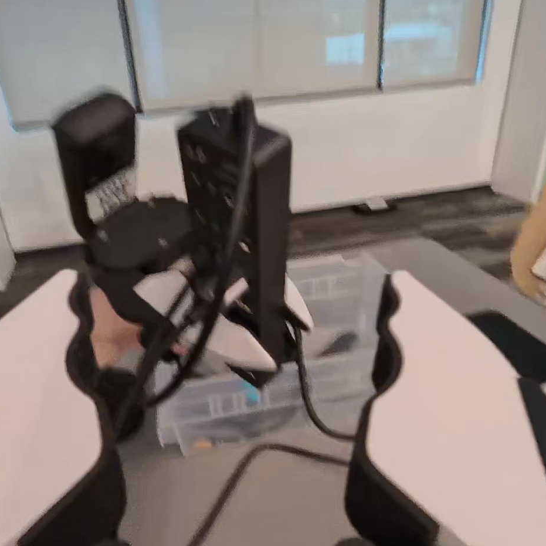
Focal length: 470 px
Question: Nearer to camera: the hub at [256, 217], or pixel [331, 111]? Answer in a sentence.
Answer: Of the hub at [256, 217] and pixel [331, 111], the lower depth value goes to the hub at [256, 217].

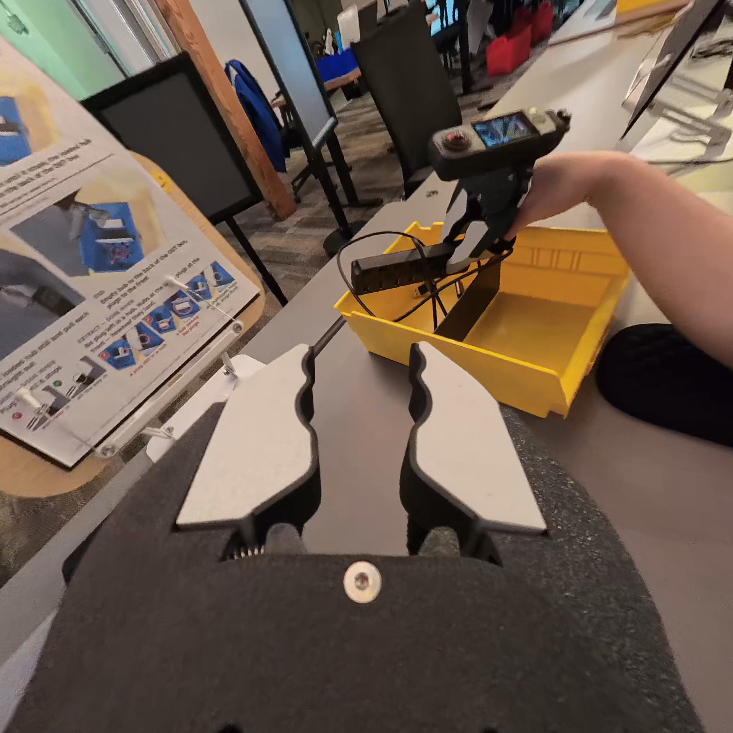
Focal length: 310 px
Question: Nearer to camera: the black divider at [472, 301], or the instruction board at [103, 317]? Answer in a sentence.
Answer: Of the black divider at [472, 301] and the instruction board at [103, 317], the lower depth value goes to the instruction board.

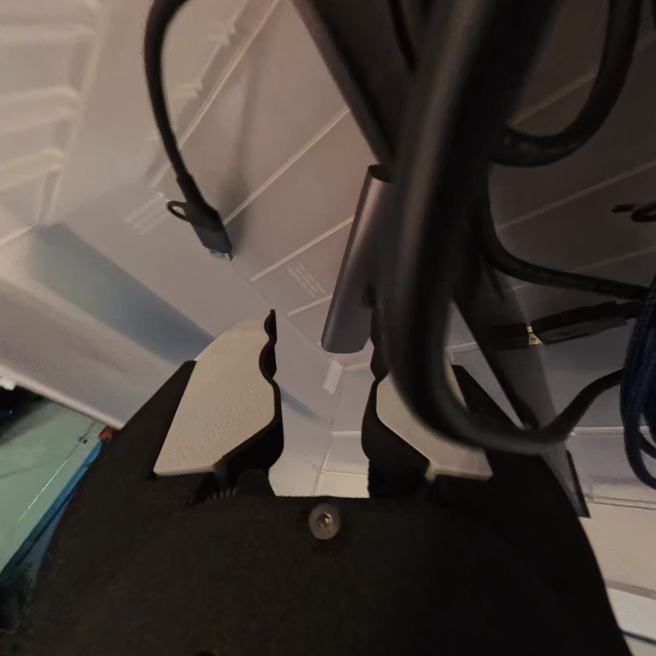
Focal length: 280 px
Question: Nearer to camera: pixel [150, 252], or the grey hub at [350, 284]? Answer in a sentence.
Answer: Of pixel [150, 252] and the grey hub at [350, 284], the lower depth value goes to the grey hub at [350, 284].

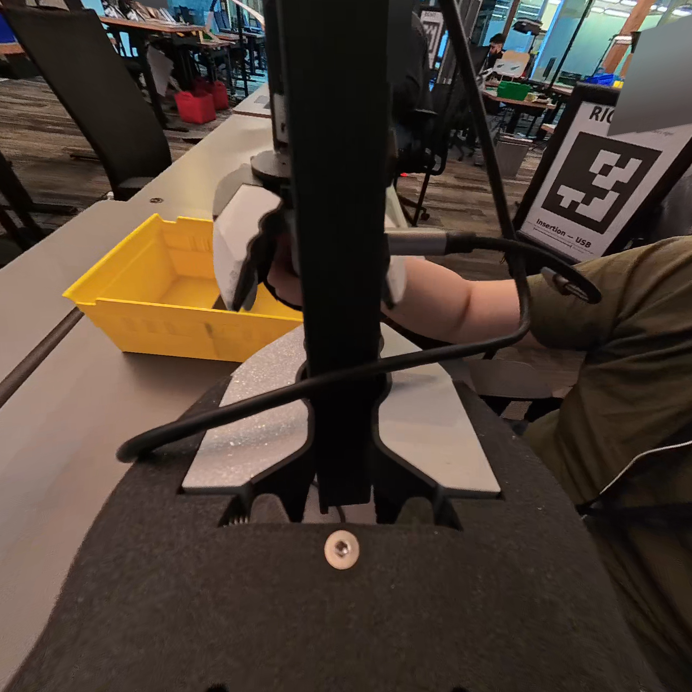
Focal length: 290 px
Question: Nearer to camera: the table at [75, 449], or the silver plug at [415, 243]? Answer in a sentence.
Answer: Of the table at [75, 449] and the silver plug at [415, 243], the lower depth value goes to the silver plug.

